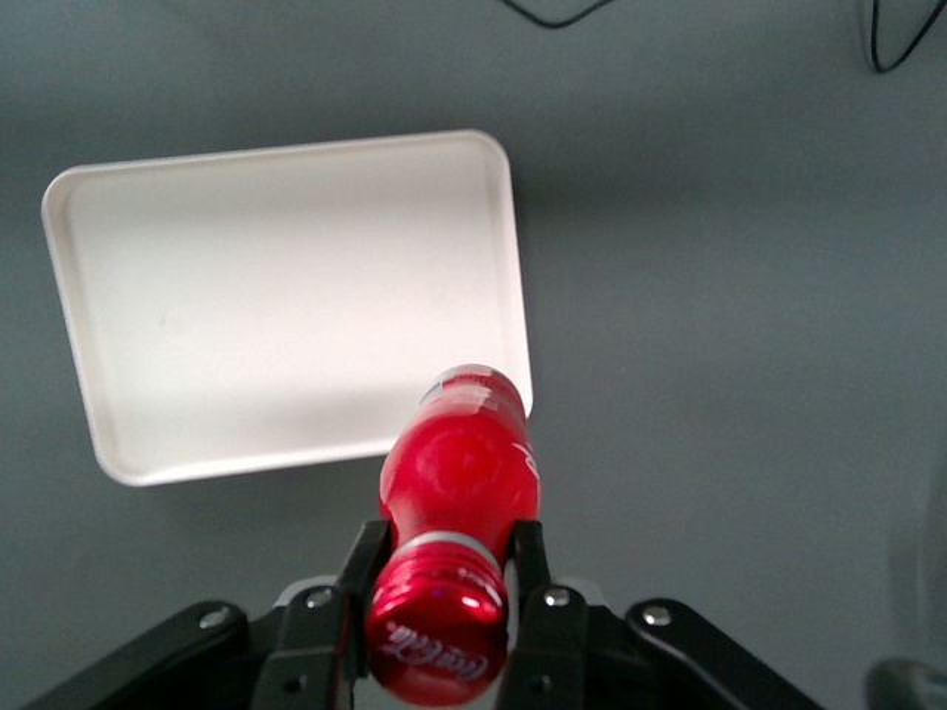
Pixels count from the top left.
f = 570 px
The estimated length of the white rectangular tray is 37.9 cm.
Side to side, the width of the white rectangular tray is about 26.9 cm.
